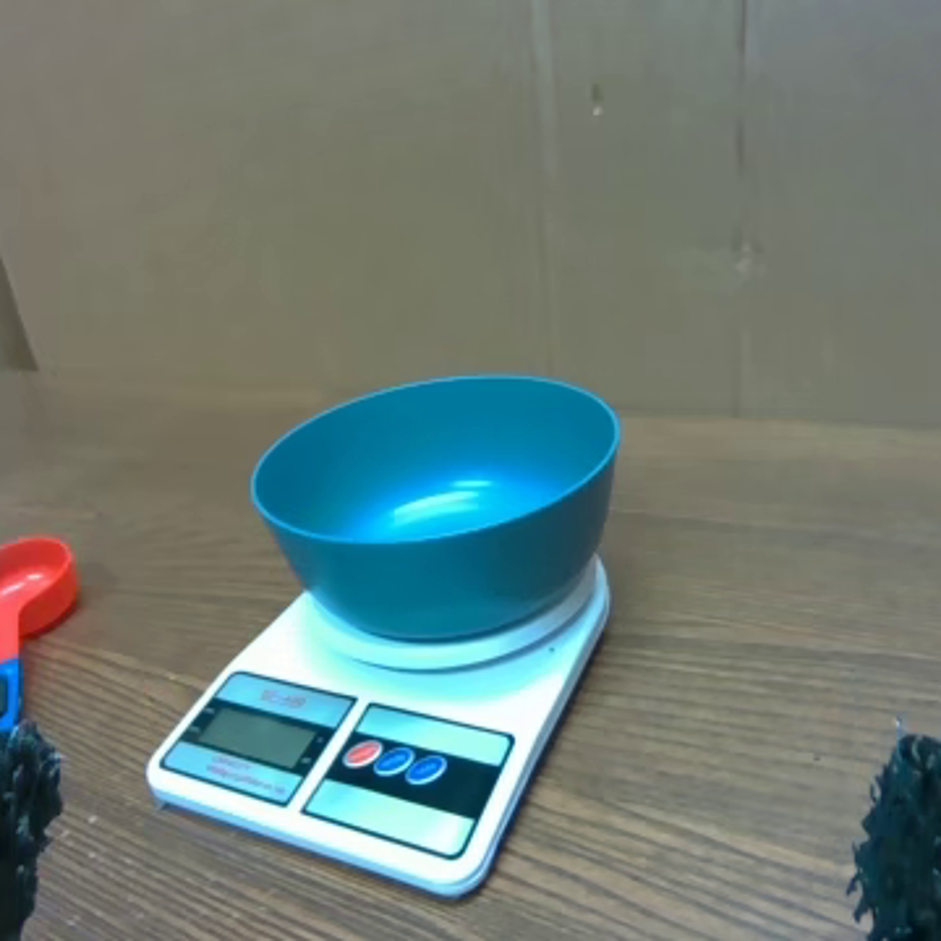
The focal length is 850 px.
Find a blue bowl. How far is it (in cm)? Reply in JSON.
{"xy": [435, 487], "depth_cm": 46.7}
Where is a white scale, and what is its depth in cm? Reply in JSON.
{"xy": [359, 743], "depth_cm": 34.1}
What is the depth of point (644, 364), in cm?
65.1
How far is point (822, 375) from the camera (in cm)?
59.3
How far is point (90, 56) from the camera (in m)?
0.772
